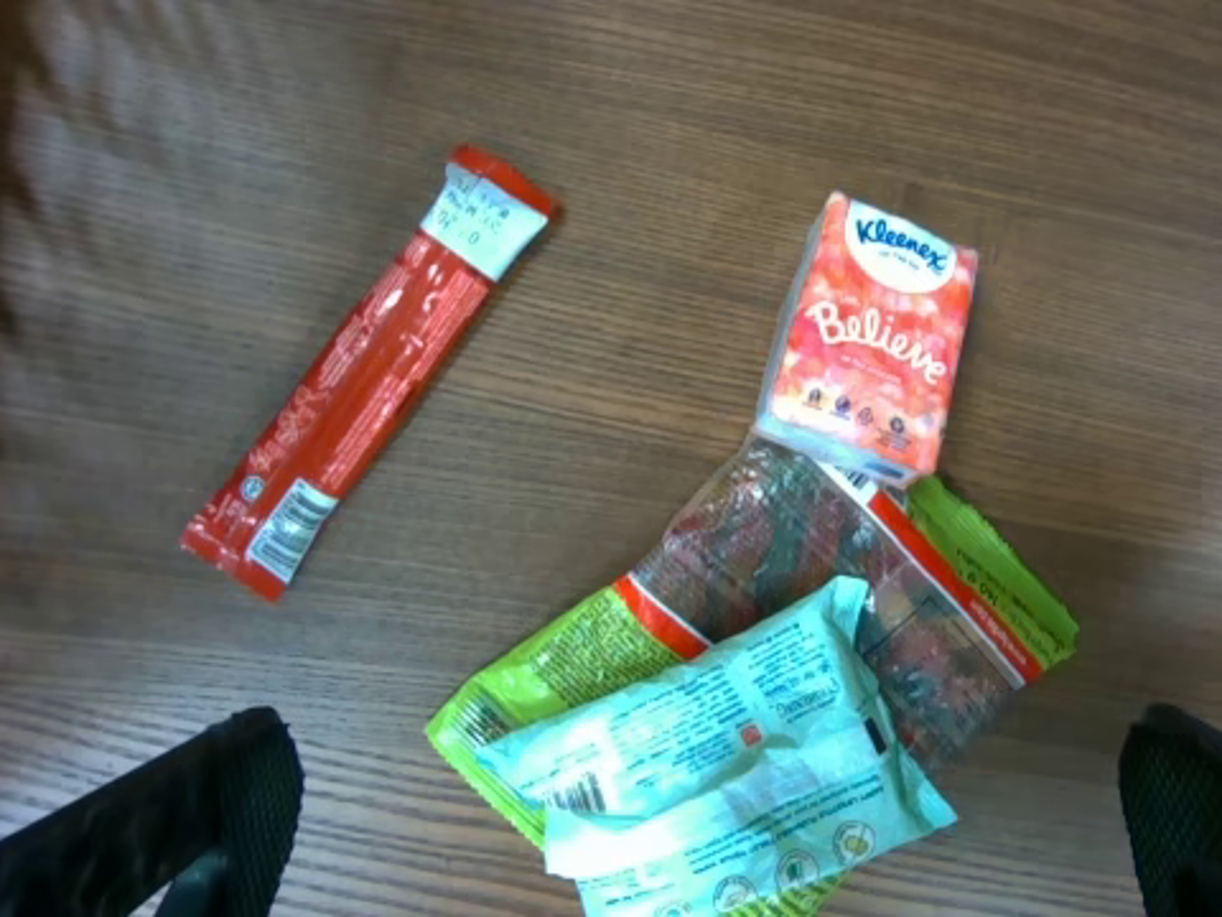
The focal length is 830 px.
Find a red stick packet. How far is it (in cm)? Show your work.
Position in the image: (250, 533)
Opposite edges: (227, 571), (514, 169)
Span in the image = sqrt((514 - 227)^2 + (571 - 169)^2) = 494 px
Real span ≈ 15.2 cm
Distance = focal length * real span / span in the image = 830 * 15.2 / 494 = 25.5 cm
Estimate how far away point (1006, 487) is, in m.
0.29
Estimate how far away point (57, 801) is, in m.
0.26
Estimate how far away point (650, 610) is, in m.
0.26
